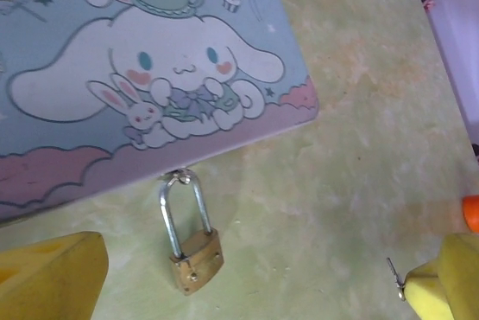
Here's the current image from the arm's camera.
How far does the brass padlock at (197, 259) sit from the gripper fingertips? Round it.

0.11 m

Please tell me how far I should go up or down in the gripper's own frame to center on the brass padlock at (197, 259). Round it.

down 0.08 m

